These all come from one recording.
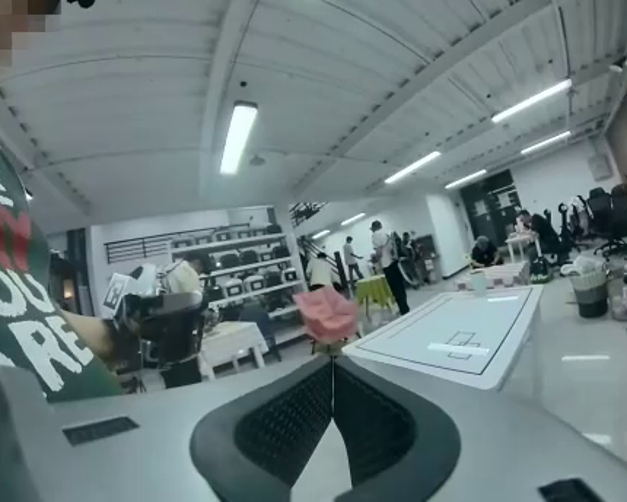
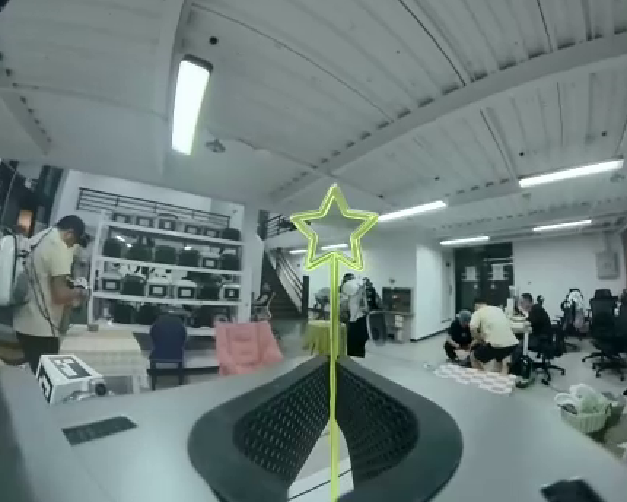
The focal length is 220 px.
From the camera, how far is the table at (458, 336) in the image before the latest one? About 0.64 meters
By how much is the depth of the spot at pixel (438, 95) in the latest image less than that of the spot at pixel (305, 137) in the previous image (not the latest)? 1.45 meters
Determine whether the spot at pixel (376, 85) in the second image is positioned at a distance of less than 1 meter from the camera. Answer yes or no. No
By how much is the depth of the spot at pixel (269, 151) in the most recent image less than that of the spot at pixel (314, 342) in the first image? 0.94 meters
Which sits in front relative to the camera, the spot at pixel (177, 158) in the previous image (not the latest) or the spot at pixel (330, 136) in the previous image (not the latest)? The spot at pixel (177, 158) in the previous image (not the latest)
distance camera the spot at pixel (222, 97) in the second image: About 1.74 meters
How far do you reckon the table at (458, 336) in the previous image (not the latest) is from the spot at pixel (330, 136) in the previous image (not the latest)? About 3.07 meters
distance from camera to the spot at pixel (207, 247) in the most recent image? About 3.26 meters
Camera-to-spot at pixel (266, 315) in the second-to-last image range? About 3.27 meters
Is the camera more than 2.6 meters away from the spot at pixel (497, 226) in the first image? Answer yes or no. Yes
